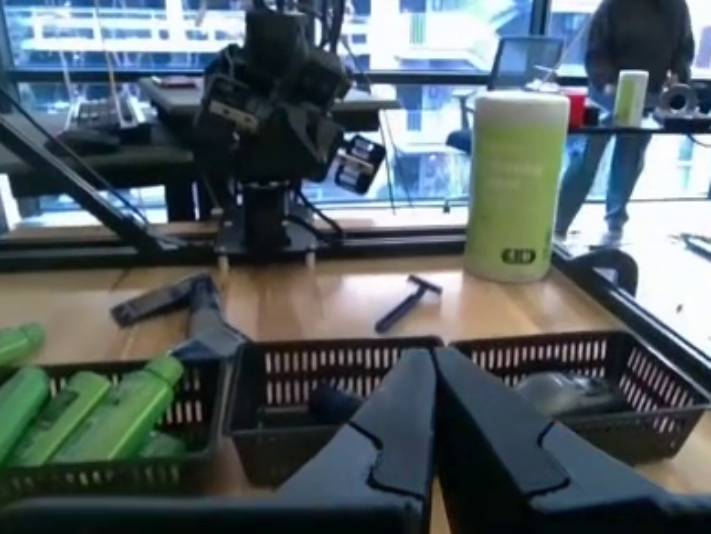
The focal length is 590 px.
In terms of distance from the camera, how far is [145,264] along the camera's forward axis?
0.733 m

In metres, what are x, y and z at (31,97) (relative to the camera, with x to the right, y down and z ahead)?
(-1.823, -0.954, 3.414)

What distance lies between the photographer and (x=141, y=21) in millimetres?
3362

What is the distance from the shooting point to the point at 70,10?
10.828ft

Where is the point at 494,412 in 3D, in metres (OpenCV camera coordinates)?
(0.018, 0.019, 0.076)

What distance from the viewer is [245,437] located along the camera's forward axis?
0.347 m

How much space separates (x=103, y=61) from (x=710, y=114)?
10.447 ft

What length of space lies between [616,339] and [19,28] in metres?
3.754

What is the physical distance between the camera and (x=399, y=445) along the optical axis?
0.068 m

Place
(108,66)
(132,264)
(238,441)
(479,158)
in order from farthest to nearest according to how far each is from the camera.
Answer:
(108,66)
(132,264)
(479,158)
(238,441)

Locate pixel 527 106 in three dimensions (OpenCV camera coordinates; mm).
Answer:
(182, -169, 620)

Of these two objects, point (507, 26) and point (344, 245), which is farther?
point (507, 26)

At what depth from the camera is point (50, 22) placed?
10.869 feet

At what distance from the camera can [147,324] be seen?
0.590 meters

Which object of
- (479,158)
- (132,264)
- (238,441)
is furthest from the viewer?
(132,264)

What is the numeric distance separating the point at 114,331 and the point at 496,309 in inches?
15.10

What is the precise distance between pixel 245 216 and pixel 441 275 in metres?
0.251

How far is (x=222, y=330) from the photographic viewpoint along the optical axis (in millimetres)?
546

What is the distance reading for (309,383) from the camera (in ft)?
1.487

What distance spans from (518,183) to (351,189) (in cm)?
18.7

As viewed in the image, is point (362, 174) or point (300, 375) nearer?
point (300, 375)

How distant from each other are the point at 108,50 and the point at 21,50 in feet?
1.513
